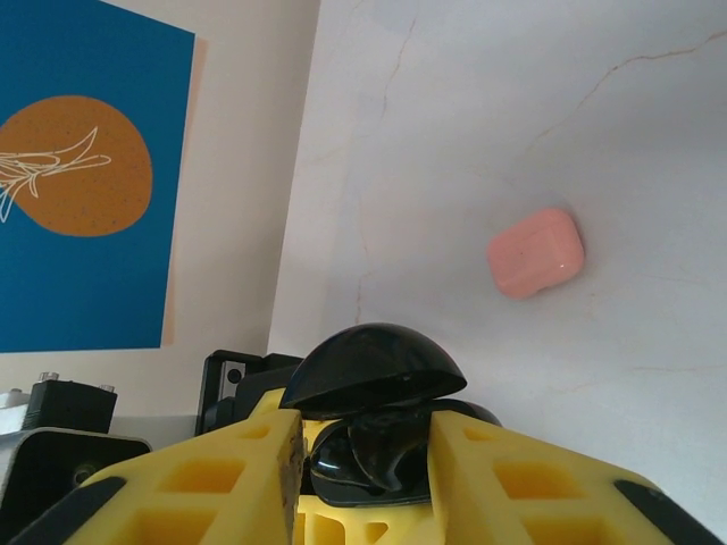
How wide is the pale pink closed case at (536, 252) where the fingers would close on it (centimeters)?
Around 5.8 centimeters across.
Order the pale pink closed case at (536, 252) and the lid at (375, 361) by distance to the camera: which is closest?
The lid is the nearer one.
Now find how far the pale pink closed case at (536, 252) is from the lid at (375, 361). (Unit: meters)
About 0.196 meters.
